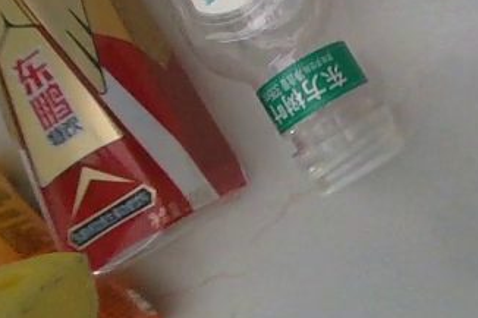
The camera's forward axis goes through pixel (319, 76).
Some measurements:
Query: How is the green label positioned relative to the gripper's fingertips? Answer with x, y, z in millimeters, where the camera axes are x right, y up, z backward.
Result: (3, 35, -113)
